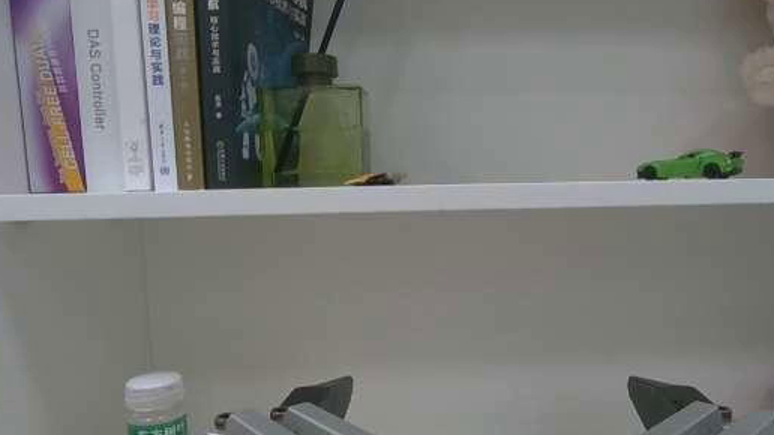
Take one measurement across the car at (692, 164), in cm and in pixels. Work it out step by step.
Actual size ≈ 7.9 cm
Opposite edges: (641, 164), (744, 164)
Size in pixels = 744 − 641 = 103 px
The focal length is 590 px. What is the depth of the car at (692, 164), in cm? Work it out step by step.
Distance from the camera = focal length × actual size ÷ size in pixels = 590 × 7.9 ÷ 103 = 45.3 cm
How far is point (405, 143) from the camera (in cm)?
64.7
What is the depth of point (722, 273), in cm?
68.9
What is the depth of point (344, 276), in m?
0.659
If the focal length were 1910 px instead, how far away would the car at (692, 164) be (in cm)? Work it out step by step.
Distance from the camera = focal length × actual size ÷ size in pixels = 1910 × 7.9 ÷ 103 = 146.5 cm
